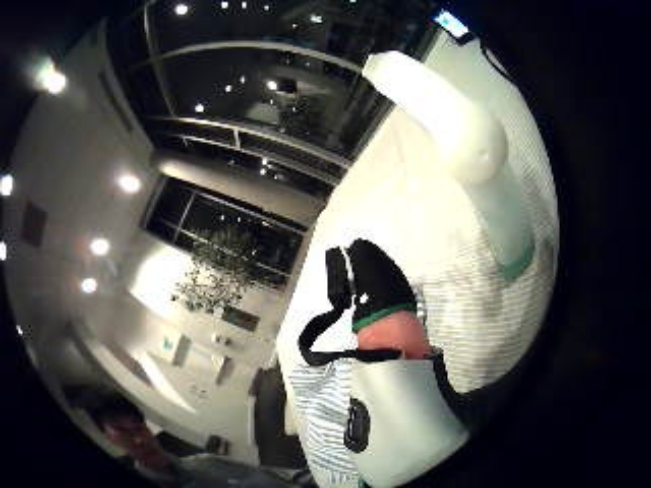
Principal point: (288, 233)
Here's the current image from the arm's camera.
Q1. what is distance of the spot at pixel (243,340) to the camera
Options: 266 centimetres | 134 centimetres
A1. 266 centimetres

Q2. Work out how far the spot at pixel (220,344) is from the camera's viewpoint.
Options: 1183 centimetres | 120 centimetres | 552 centimetres | 258 centimetres
A2. 258 centimetres

Q3. How far off is the spot at pixel (243,312) from whoever took this picture?
Options: 179 centimetres | 75 centimetres | 277 centimetres | 116 centimetres
A3. 277 centimetres

Q4. What's the camera's distance to the spot at pixel (261,362)?
Options: 408 centimetres | 165 centimetres | 260 centimetres
A4. 260 centimetres

